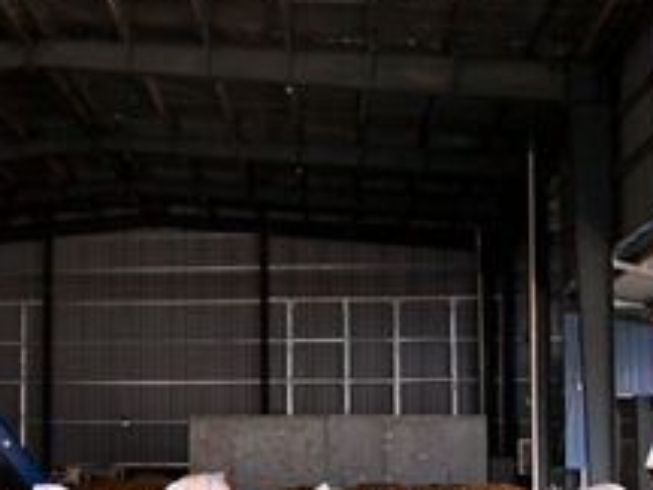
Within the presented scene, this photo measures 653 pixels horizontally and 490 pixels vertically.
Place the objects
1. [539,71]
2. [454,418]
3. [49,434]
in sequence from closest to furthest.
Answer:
1. [539,71]
2. [454,418]
3. [49,434]

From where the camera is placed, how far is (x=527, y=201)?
2803 cm

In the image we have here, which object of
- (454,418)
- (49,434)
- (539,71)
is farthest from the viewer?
(49,434)

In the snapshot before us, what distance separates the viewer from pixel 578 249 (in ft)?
71.3

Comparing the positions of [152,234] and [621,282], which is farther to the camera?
[152,234]

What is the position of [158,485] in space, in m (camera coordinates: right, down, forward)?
(-3.32, 4.79, 28.51)

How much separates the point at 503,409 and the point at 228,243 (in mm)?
8245

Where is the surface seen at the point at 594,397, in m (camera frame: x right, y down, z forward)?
(3.69, 2.15, 20.89)

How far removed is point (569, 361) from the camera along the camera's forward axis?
98.4 ft

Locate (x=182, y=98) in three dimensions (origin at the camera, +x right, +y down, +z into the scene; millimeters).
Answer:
(-2652, -2707, 26810)

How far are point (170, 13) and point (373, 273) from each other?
624 inches

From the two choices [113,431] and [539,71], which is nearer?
[539,71]

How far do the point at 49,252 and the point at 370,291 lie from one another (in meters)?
8.20

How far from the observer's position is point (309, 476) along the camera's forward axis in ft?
92.4

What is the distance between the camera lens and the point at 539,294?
27.3m

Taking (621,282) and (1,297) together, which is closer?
(621,282)

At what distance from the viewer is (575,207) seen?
21.8m

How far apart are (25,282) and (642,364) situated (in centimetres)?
1517

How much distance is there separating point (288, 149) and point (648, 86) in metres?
10.1

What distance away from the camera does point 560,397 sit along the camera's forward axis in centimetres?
3286

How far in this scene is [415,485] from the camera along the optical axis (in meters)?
28.0

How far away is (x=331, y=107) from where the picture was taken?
86.5 feet

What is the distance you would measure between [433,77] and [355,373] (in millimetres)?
14921
